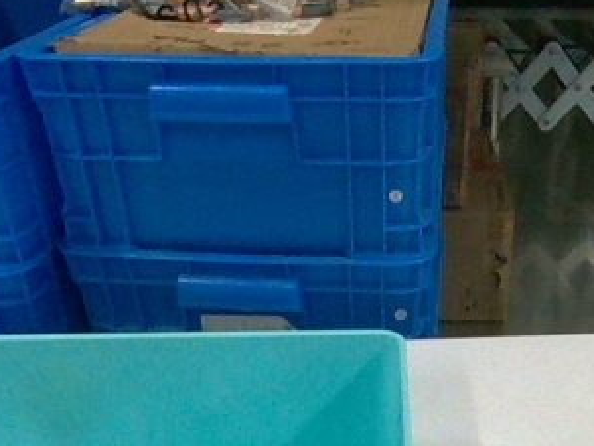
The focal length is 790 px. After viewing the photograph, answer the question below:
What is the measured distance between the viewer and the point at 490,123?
1.457 meters

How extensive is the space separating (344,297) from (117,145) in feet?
0.707

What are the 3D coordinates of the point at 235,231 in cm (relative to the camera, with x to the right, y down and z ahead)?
(-4.9, 0.9, 66.9)

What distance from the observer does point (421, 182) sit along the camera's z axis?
0.637m

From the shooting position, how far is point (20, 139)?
0.666 metres

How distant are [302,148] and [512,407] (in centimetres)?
25.3

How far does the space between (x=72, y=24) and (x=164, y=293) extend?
259 mm

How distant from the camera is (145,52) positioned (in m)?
0.662

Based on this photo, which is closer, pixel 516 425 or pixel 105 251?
pixel 516 425

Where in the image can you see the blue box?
(383,441)

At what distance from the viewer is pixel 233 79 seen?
620 mm

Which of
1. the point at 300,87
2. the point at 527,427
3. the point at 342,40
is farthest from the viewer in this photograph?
the point at 342,40

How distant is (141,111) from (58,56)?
70mm

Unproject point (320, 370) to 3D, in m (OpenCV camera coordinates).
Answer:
(0.013, 0.083, 0.445)

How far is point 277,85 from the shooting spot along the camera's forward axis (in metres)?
0.612

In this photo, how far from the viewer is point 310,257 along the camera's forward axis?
26.07 inches

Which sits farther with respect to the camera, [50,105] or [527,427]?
[50,105]

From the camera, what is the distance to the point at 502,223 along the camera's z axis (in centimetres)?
105.5
